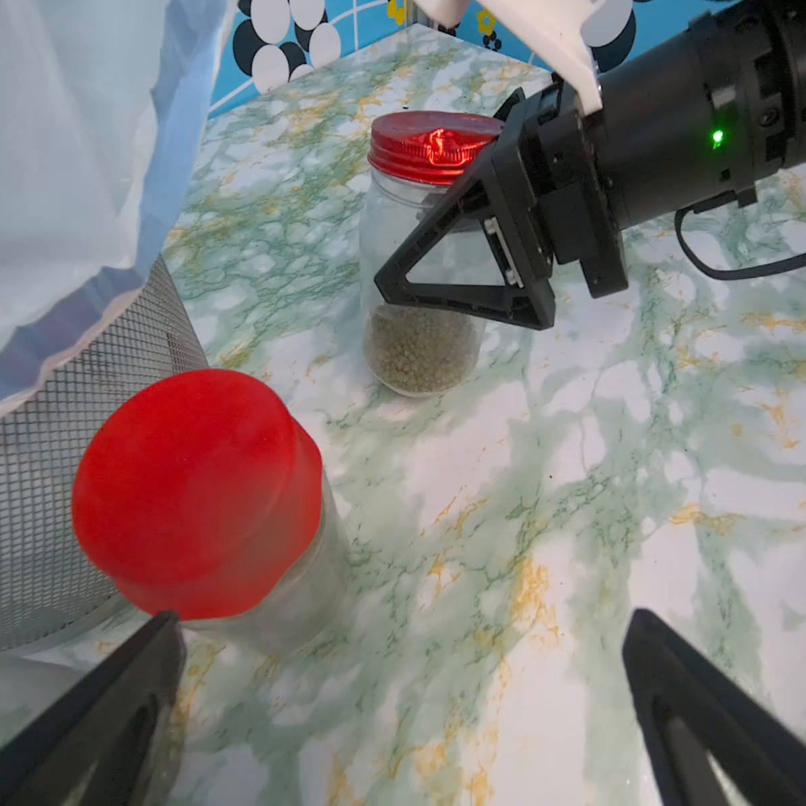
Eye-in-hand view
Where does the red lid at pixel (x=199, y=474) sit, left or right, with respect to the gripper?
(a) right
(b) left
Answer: b
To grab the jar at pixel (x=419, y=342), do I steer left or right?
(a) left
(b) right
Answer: b
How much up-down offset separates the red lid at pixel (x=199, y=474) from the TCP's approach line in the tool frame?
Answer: 0.3 cm up
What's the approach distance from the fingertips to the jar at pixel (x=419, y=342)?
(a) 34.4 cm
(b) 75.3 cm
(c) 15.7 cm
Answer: c
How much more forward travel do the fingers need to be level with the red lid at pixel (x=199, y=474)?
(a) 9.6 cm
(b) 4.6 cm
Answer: b
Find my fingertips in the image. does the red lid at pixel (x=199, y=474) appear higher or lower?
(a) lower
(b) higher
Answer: b
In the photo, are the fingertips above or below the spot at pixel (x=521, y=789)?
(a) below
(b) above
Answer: b
